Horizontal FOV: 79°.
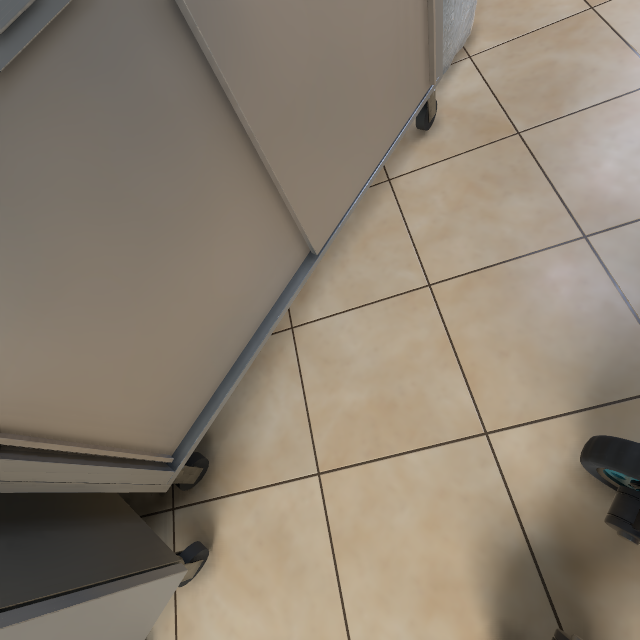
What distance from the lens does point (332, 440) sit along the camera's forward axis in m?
0.945

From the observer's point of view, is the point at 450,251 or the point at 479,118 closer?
the point at 450,251

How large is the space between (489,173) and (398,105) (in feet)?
1.126

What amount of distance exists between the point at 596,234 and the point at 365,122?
2.087ft

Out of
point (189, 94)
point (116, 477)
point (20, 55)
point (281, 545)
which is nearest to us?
point (20, 55)

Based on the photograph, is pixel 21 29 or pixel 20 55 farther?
pixel 20 55

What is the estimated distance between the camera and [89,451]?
0.643 metres

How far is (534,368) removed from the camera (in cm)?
88.3

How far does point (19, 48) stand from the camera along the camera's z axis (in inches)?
14.16

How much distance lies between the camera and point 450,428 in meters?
0.883

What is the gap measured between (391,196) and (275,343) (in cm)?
56.8

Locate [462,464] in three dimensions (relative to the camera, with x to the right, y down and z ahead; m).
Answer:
(0.312, 0.316, 0.848)

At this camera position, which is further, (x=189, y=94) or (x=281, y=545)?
(x=281, y=545)

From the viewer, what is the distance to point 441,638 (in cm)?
74.3

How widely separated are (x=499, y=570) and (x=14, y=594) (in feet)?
2.626

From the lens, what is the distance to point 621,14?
1212 mm

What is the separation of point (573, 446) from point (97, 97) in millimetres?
1008

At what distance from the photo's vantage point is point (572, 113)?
1121mm

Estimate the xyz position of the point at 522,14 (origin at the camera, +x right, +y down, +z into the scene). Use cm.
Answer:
(69.6, -105.0, 133.1)

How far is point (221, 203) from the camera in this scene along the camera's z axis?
67.3cm

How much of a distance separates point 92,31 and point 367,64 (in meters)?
0.561

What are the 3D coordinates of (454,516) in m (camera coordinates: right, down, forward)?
(0.283, 0.413, 0.814)

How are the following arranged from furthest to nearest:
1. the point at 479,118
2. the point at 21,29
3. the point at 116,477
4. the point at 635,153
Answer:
the point at 479,118 → the point at 635,153 → the point at 116,477 → the point at 21,29
